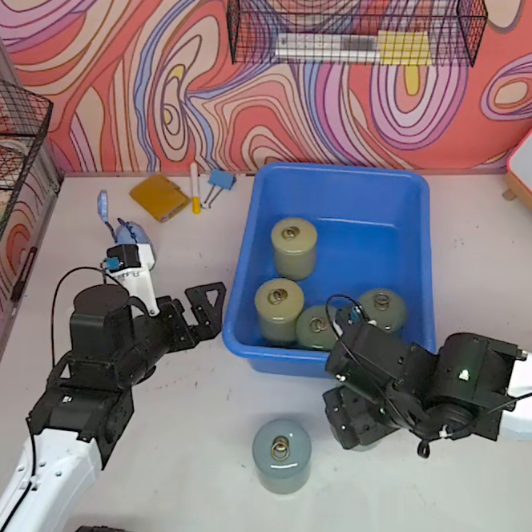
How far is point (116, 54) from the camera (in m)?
1.053
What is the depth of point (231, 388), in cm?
92.7
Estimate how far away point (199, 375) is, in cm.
94.8
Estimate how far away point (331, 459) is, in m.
0.860
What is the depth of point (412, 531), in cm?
80.9
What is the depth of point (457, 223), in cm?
114.4
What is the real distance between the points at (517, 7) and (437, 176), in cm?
35.0
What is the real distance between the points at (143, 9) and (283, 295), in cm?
53.4
